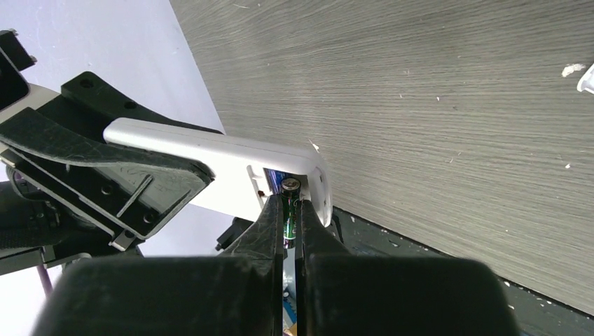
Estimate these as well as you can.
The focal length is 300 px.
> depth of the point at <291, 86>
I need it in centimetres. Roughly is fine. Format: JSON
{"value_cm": 39}
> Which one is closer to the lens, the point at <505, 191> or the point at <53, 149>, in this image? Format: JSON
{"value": "point at <53, 149>"}
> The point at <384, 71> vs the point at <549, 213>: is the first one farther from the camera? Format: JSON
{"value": true}
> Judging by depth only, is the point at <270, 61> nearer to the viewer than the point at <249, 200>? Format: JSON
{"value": false}
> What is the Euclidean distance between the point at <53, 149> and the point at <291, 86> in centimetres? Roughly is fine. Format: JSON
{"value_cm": 28}
